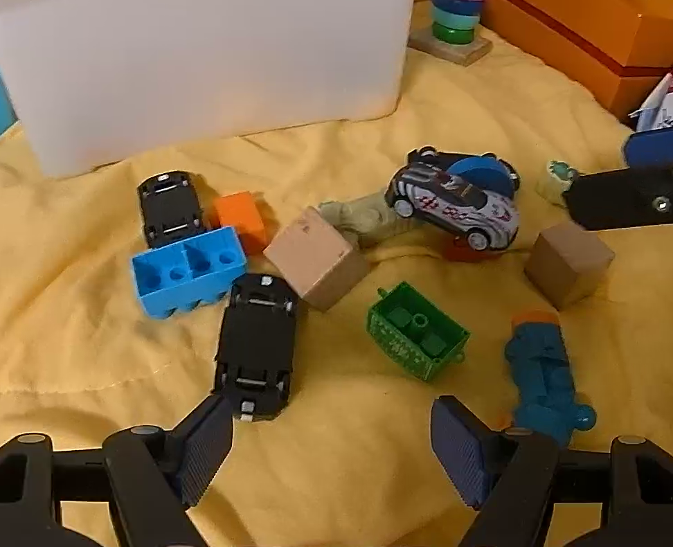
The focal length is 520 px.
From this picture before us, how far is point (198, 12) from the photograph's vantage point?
0.791 feet

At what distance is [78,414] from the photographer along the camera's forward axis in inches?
7.40

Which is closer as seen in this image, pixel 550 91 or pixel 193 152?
pixel 193 152

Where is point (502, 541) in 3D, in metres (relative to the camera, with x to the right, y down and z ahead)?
(0.023, 0.037, 0.063)

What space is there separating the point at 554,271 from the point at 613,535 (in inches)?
7.28

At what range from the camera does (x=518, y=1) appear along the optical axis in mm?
416

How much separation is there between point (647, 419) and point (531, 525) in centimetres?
16.5

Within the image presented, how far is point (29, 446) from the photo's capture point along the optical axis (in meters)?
0.083

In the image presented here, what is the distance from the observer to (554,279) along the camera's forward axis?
0.757 feet

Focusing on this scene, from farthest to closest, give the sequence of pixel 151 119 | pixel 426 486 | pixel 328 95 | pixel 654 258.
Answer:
pixel 328 95 > pixel 151 119 > pixel 654 258 > pixel 426 486

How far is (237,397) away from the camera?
18.7 centimetres

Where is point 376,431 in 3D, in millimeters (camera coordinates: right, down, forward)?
(15, 60, 192)

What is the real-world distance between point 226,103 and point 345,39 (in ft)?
0.261

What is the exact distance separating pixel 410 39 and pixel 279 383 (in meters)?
0.342

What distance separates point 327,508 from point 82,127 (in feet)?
0.800

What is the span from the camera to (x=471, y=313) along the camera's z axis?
23.1 centimetres

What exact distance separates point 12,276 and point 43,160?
9.2 cm

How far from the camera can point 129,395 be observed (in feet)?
0.644

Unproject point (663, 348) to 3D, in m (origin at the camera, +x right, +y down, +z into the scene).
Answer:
(0.160, 0.035, 0.216)

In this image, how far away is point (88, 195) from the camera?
25.9 cm

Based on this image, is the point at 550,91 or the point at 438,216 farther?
the point at 550,91

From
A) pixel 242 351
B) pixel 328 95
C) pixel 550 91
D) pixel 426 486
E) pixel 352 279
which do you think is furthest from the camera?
pixel 550 91

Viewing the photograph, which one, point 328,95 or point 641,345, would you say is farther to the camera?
point 328,95
